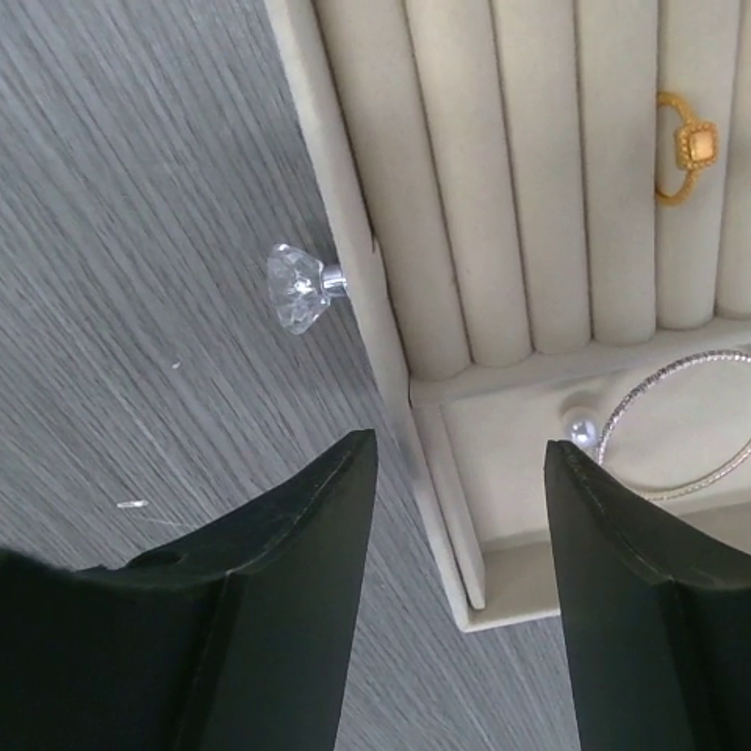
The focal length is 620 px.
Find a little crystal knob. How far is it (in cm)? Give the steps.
Location: (304, 285)
Edge pixels: (271, 252), (323, 310)
Apparent size = √((323 − 271)² + (310 − 252)²) = 78 px
Real size ≈ 1.8 cm
Depth = focal length × real size ÷ apparent size = 620 × 1.8 ÷ 78 = 14.3 cm
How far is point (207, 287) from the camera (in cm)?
14.4
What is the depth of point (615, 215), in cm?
12.8
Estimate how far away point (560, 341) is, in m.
0.145
